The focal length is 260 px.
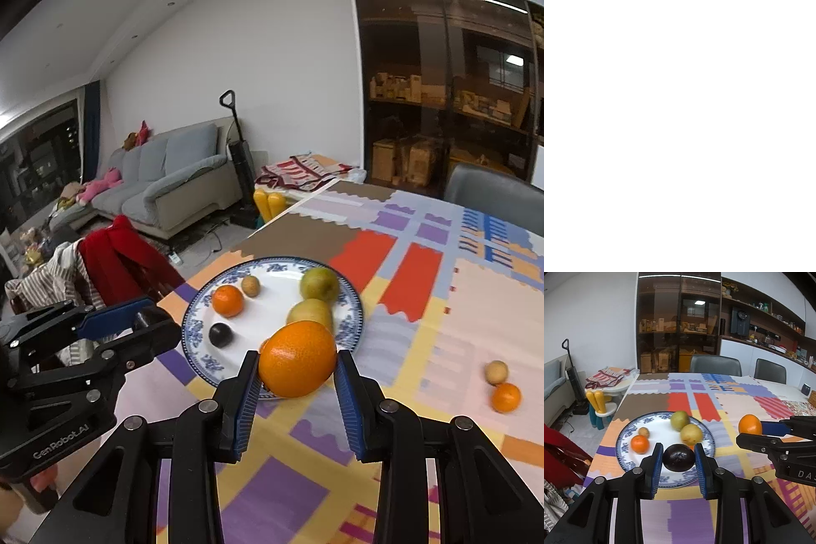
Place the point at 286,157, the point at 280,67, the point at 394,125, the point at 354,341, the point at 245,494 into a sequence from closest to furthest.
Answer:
the point at 245,494
the point at 354,341
the point at 394,125
the point at 280,67
the point at 286,157

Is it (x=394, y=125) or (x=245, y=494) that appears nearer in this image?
(x=245, y=494)

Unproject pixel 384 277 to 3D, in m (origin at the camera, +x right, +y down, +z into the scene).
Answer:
(0.158, 0.006, 0.340)

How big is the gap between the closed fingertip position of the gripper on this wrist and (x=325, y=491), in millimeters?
135

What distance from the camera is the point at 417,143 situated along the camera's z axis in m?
1.06

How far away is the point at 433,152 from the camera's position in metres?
1.00

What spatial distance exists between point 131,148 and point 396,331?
388.3cm

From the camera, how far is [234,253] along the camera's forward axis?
43.4 centimetres

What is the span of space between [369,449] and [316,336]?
53 mm

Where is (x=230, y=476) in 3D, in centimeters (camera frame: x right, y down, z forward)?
(-4.1, 17.4, 17.0)

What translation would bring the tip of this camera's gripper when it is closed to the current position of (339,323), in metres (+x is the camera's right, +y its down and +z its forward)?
(0.061, 0.013, 0.154)

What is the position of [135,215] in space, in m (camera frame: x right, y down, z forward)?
(-1.142, -0.486, 1.908)

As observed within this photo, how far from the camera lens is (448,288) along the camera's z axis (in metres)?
0.30

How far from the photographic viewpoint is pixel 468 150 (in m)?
0.88

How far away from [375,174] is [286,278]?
118.4cm

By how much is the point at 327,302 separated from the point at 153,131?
3.41 meters

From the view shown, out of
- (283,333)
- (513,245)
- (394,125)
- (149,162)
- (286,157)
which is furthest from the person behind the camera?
(149,162)

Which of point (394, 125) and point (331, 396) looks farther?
point (394, 125)

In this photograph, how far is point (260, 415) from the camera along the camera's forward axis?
215 millimetres

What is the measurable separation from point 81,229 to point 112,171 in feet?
3.05

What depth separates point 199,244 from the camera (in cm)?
200.5

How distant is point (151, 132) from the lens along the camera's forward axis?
8.964 ft

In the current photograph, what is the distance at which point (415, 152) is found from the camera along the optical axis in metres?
1.06

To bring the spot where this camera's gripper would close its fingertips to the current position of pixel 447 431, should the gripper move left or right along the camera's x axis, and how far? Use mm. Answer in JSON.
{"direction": "right", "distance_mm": 40}

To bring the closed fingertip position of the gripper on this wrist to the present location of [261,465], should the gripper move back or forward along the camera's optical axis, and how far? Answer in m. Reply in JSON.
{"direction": "forward", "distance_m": 0.051}

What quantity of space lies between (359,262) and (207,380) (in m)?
0.27

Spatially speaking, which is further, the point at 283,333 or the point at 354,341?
the point at 354,341
